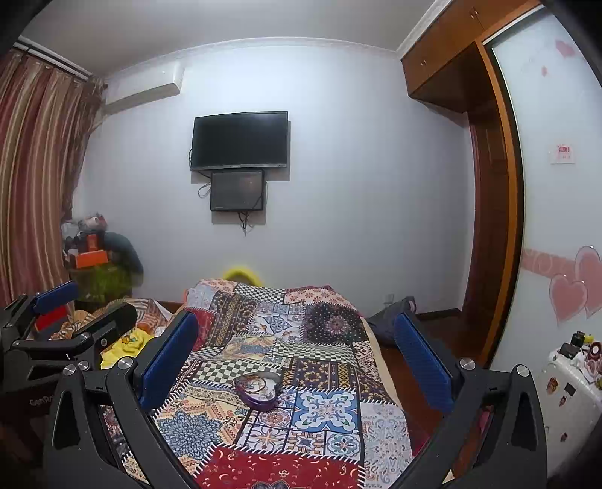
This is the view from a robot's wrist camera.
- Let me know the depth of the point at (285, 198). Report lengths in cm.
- 167cm.
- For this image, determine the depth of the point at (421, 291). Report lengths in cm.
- 185cm.
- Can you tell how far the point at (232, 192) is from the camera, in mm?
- 1579mm.
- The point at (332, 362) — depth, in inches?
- 22in.
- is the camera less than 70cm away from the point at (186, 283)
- No.
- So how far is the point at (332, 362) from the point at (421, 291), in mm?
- 1659mm.
